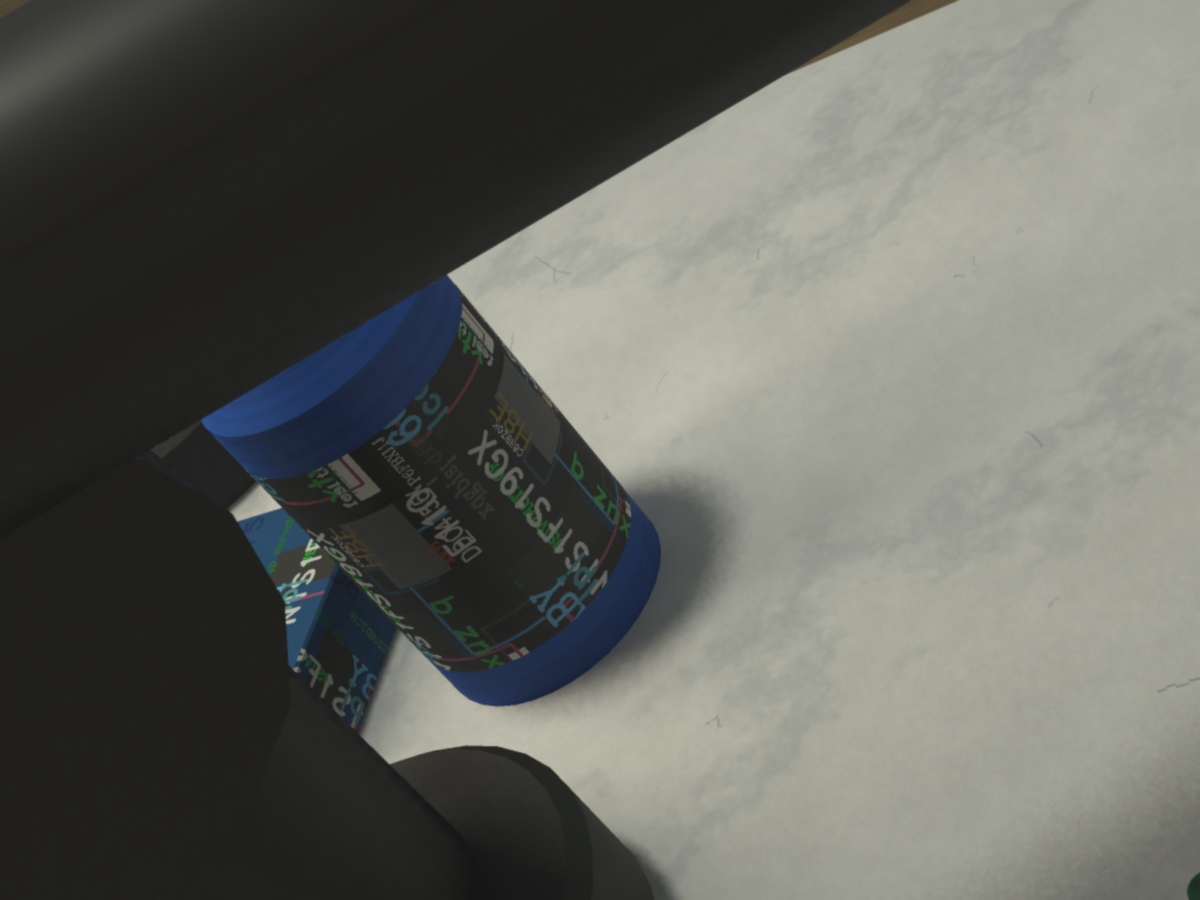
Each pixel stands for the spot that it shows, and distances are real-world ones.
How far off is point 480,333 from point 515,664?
0.086m

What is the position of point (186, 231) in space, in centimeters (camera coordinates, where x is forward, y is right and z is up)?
(31.4, -5.9, 3.1)

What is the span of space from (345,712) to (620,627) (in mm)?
86

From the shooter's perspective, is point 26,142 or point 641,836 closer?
point 26,142

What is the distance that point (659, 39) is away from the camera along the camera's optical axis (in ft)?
1.045

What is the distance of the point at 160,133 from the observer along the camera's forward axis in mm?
311

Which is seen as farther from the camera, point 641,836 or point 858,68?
point 858,68

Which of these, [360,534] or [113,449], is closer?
[113,449]

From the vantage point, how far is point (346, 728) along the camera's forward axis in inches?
18.00

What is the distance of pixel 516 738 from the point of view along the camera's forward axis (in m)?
0.558

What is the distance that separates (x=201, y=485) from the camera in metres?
0.719

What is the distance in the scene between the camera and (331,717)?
451 mm

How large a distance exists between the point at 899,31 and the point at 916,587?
0.246m

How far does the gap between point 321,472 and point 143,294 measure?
20.3 centimetres

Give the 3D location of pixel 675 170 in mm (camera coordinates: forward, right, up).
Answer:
(715, 25, 91)

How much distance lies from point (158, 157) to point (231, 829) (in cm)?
15.4

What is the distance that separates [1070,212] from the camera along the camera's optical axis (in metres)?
0.579

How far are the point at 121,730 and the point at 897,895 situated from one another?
16.6 centimetres

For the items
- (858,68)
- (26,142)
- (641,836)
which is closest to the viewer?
(26,142)

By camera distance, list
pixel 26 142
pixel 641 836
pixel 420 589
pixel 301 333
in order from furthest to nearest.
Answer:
pixel 420 589 > pixel 641 836 > pixel 301 333 > pixel 26 142

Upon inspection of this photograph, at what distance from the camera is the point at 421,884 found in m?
0.449

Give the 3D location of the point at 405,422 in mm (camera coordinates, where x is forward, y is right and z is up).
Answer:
(514, -45, 6)

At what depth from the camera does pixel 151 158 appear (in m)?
0.311
